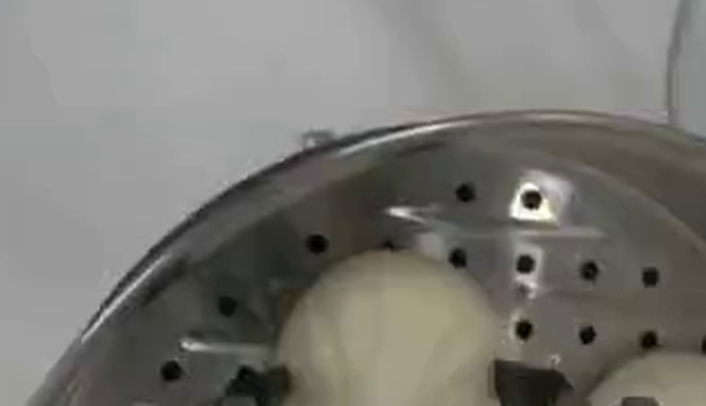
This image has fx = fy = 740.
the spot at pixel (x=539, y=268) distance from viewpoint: 26.2 centimeters
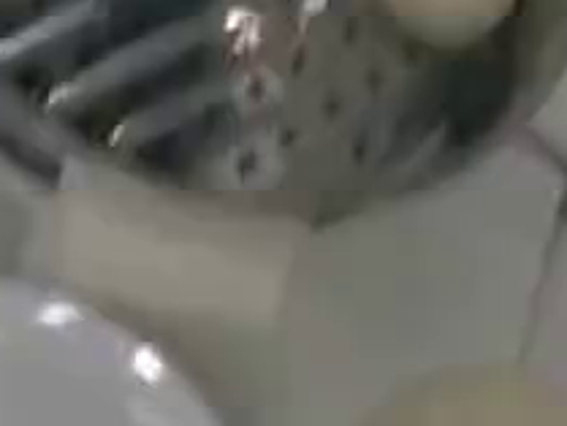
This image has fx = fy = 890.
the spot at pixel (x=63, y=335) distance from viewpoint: 46.5 centimeters
